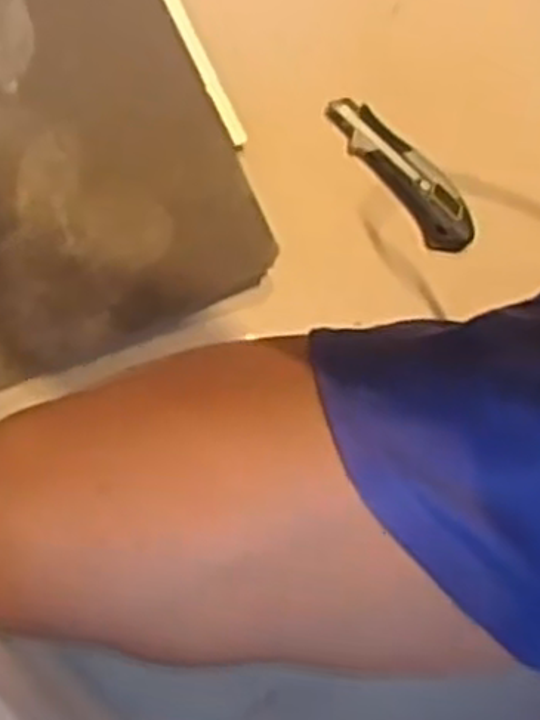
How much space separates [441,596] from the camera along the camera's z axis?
0.476 metres

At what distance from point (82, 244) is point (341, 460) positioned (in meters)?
0.389

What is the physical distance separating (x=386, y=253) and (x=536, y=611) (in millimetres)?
392

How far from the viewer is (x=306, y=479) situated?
456 millimetres

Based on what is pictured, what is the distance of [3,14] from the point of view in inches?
32.35

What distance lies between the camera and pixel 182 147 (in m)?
0.803

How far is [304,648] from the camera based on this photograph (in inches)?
18.97

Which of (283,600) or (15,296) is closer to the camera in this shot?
(283,600)

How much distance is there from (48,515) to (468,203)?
489 mm

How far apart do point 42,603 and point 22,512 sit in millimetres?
44

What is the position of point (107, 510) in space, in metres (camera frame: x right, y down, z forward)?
(-0.074, 0.069, 0.453)

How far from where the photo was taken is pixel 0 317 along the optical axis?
75.6 cm

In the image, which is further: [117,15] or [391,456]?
[117,15]

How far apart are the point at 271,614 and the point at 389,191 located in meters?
0.452

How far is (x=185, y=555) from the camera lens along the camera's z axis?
1.489 feet

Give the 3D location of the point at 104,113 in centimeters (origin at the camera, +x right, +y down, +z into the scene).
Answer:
(-13.3, -19.7, 80.8)

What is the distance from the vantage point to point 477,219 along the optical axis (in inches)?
32.25

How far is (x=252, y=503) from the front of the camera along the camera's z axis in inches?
17.91

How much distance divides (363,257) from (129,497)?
0.393 m

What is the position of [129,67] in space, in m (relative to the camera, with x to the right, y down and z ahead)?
(-0.113, -0.235, 0.817)

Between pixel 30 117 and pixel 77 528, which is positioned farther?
pixel 30 117
